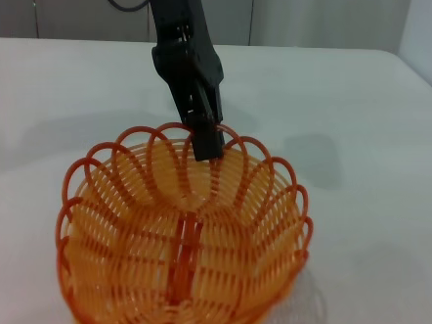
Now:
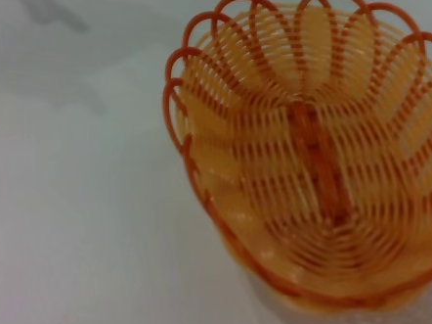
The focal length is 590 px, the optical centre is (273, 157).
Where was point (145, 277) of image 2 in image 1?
out of view
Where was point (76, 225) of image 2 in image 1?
out of view
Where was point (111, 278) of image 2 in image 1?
out of view
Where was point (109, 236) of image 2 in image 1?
out of view
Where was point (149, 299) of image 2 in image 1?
out of view
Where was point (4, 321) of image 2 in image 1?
out of view
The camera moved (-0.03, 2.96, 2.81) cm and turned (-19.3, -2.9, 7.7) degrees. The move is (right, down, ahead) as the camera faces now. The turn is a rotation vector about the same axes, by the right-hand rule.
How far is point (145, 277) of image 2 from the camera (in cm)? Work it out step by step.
Same point in image 1: out of view, so can't triangulate
Estimated depth ≈ 26.3 cm
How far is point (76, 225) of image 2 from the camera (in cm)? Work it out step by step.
Same point in image 1: out of view, so can't triangulate
Estimated depth ≈ 27.7 cm
